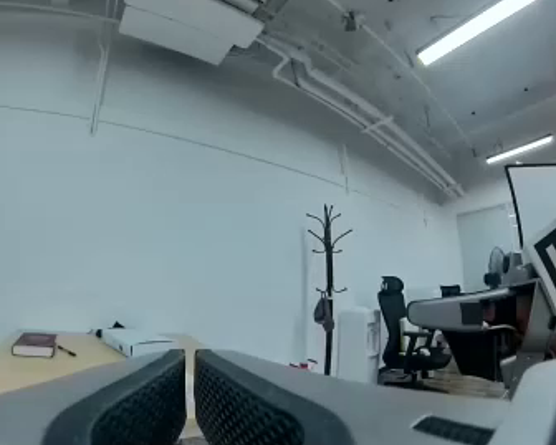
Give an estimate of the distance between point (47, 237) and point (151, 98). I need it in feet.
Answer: It comes to 4.1 feet.
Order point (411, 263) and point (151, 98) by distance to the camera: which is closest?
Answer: Point (151, 98) is in front.
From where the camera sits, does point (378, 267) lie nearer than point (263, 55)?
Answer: nope
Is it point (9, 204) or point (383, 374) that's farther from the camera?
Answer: point (383, 374)
